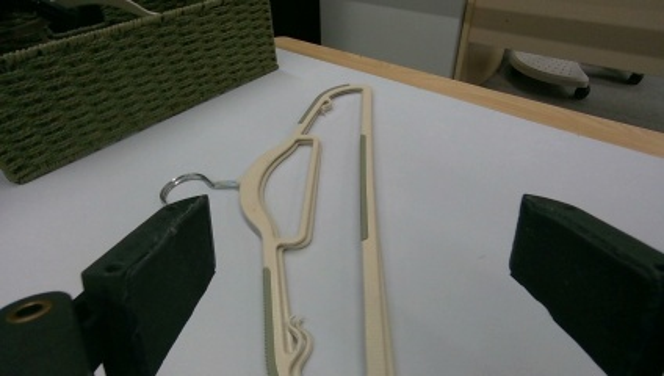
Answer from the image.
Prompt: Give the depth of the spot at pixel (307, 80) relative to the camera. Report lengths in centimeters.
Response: about 51.3 centimeters

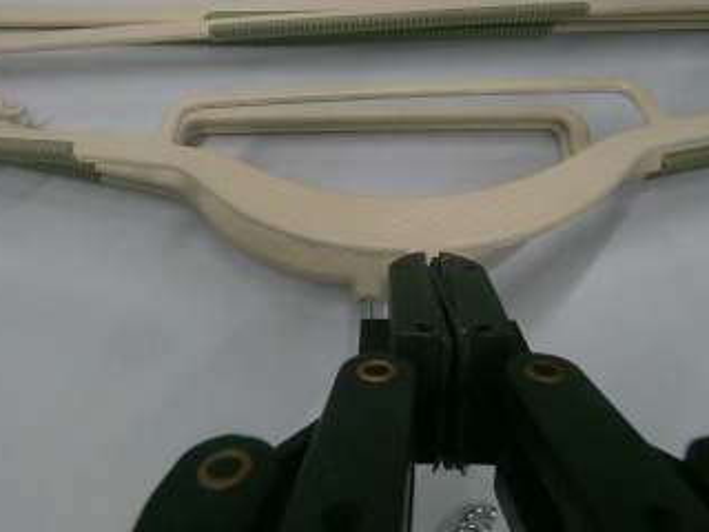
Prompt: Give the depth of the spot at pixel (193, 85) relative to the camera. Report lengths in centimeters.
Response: about 20.4 centimeters

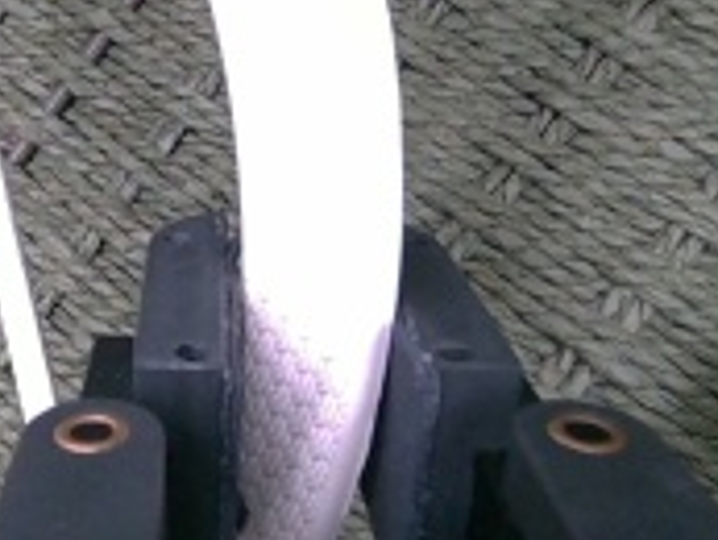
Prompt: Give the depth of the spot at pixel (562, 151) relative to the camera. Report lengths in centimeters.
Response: about 15.7 centimeters

